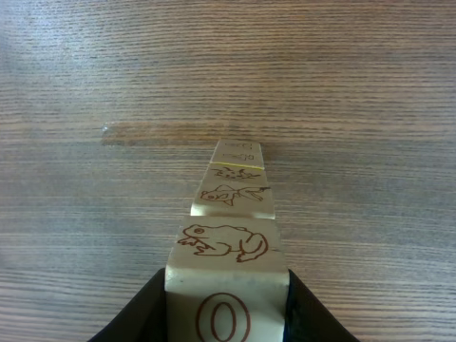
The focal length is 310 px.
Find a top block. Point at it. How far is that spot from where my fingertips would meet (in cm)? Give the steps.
Where the fingertips would meet: pixel (225, 283), depth ≈ 9.5 cm
Top block: pixel (236, 152), depth ≈ 18.7 cm
Forward = object depth - fingertip depth = 18.7 - 9.5 = 9.2 cm
Right of the fingertips ≈ 0.6 cm
Down from the fingertips ≈ -4.6 cm
Straight-line distance = √(forward² + right² + down²) = √(9.2² + 0.6² + (-4.6)²) = 10.3 cm
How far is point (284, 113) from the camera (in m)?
0.214
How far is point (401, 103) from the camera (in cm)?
20.6
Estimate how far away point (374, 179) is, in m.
0.225
